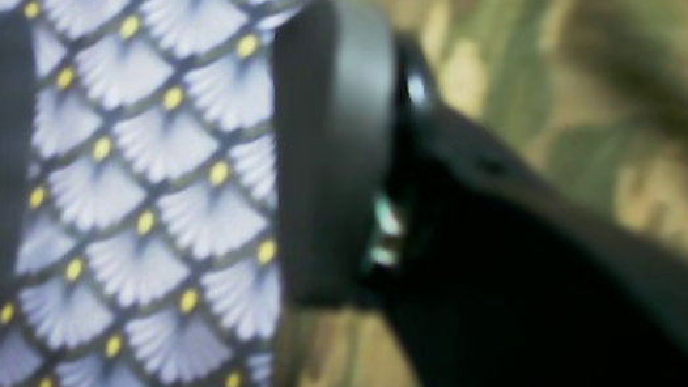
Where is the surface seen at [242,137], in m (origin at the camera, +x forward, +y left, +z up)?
(0.219, 0.031, 0.017)

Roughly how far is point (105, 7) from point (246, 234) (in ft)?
0.285

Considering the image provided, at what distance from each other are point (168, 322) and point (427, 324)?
14.4 centimetres

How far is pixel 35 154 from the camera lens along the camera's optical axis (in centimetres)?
22.1

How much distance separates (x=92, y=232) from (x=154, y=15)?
0.073 metres

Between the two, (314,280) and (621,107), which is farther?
(621,107)

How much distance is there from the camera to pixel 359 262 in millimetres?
98

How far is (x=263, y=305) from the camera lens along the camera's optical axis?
0.722 ft

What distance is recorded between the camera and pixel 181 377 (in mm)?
222

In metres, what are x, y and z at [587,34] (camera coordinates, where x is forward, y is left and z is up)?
(0.208, -0.063, 0.043)

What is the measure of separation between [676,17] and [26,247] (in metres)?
0.198

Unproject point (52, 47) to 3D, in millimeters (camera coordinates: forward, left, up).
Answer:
(219, 96, 48)

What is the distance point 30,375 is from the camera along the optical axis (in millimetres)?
224

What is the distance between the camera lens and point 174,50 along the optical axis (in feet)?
0.715

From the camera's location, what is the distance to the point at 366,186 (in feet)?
0.304

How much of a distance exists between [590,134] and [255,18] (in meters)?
0.097

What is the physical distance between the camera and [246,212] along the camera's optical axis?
0.721 feet

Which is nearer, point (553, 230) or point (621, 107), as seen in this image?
point (553, 230)

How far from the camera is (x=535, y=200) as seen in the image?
0.264ft

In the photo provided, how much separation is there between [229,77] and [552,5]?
3.62 inches

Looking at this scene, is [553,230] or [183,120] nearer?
[553,230]
